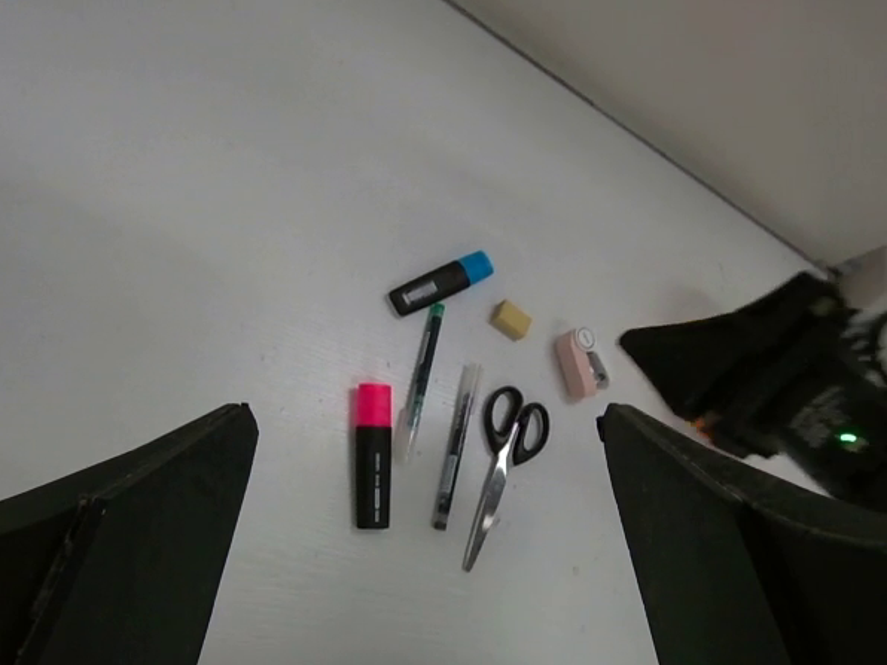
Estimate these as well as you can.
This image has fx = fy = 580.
The arm's lateral step to align the jaws with the marker at x=408, y=426 is 2.6 cm to the left.
The arm's lateral step to align the jaws with the pink-and-black highlighter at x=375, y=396 is 4.8 cm to the left.
Seen from the camera, the pink-and-black highlighter lies at a depth of 42.7 cm.
The approach-axis offset between the TCP and the marker at x=408, y=426 is 15.8 cm.
